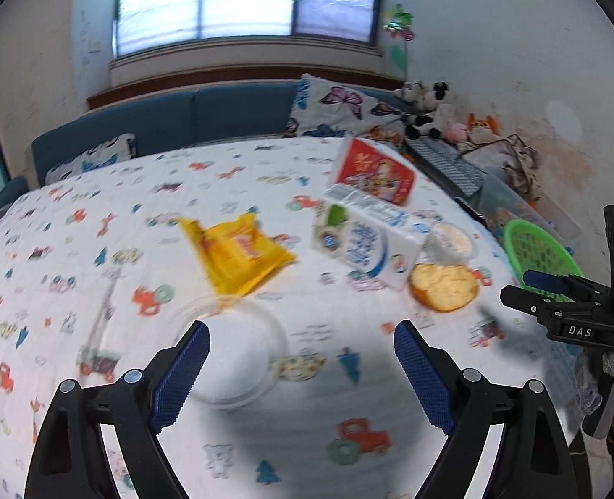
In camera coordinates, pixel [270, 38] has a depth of 1376 millimeters.
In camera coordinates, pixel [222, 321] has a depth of 206 millimeters.
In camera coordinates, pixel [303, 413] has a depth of 157 millimeters.
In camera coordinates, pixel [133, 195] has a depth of 339 millimeters.
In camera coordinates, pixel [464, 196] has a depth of 939 millimeters.
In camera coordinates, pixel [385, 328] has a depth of 215 millimeters.
